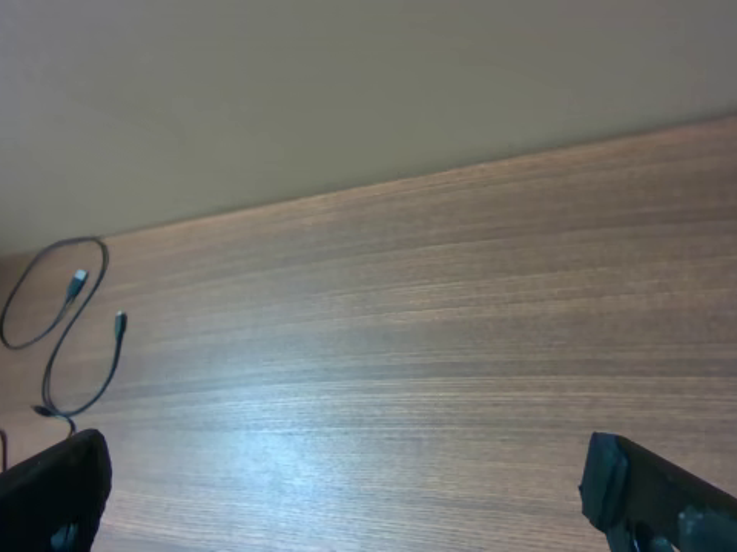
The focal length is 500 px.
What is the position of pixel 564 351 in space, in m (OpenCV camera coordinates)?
(0.154, 0.060, 0.397)

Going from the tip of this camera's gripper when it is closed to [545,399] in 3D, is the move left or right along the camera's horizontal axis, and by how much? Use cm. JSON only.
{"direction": "right", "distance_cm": 13.8}

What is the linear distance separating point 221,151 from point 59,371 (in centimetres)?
36.0

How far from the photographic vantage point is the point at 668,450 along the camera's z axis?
33.9 cm

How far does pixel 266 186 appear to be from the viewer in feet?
1.971

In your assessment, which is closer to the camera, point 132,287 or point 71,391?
point 71,391

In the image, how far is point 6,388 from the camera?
65.3cm

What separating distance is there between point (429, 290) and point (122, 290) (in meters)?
0.430

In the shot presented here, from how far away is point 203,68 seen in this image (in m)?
0.459

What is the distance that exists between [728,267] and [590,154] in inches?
6.24

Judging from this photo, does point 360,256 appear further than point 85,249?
No

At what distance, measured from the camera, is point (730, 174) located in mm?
415

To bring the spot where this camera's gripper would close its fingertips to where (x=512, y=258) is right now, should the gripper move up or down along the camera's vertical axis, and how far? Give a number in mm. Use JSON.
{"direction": "up", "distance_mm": 51}

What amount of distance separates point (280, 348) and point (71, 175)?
1.209ft

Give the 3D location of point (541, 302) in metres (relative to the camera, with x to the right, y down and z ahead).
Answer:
(0.145, 0.023, 0.424)

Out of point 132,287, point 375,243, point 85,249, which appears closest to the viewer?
point 375,243

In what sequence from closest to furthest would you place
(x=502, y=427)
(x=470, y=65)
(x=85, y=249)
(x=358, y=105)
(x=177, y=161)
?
(x=502, y=427), (x=470, y=65), (x=358, y=105), (x=177, y=161), (x=85, y=249)

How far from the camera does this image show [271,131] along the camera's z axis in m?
0.521

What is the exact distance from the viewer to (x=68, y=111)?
1.717 feet

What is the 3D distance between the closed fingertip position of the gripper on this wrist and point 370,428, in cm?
34.6

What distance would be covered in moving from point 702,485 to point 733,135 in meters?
0.469

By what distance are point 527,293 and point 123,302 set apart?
1.656 feet

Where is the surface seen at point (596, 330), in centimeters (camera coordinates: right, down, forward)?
(17.9, 4.3, 39.6)

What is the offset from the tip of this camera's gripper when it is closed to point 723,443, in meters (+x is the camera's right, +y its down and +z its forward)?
(0.235, 0.075, 0.234)

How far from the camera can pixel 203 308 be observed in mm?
579

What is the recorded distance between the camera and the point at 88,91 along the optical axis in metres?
0.497

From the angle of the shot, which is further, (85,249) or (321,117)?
(85,249)
